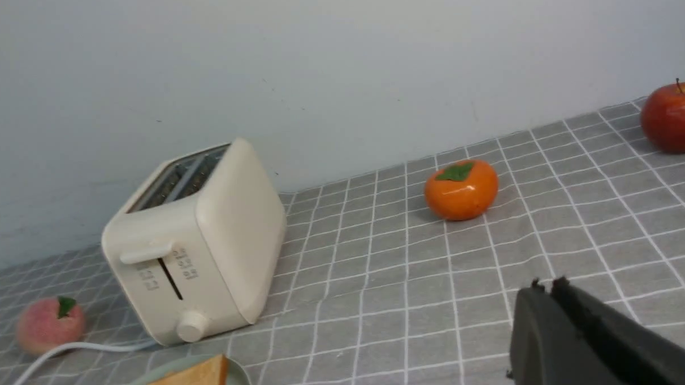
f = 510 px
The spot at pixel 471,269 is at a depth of 544 millimeters.
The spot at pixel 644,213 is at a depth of 531 millimeters.
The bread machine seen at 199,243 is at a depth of 513 millimeters.
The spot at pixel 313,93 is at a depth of 823 millimeters.
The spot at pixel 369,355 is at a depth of 486 millimeters.
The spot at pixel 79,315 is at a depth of 678 millimeters.
